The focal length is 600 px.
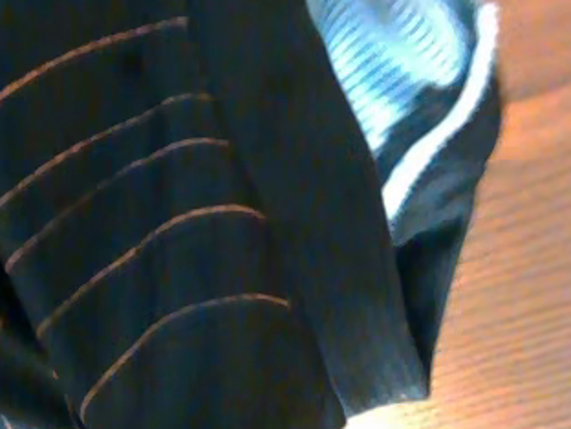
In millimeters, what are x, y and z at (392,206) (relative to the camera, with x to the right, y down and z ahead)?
(26, -2, 159)

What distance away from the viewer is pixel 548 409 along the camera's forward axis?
0.202 meters

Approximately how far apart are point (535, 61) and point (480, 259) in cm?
5.3

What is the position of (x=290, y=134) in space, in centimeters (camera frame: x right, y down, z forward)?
(0.0, -1.9, 14.5)

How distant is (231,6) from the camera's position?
0.136 m

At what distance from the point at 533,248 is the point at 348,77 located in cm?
7.5

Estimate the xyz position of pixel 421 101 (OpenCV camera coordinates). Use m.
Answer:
(0.032, -0.027, 0.155)

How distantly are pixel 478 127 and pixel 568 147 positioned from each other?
0.030m

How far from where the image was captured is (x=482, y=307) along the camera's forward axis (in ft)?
0.603

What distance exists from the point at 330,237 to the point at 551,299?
7.8cm

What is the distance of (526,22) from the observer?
0.529 feet

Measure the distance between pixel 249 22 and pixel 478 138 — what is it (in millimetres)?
66

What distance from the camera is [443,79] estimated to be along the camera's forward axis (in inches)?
6.06

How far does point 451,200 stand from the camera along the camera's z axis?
0.166 meters

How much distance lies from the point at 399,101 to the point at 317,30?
0.027 meters

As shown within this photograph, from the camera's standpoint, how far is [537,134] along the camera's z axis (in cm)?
17.1

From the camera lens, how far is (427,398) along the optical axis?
0.617 ft

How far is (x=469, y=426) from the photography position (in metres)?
0.196
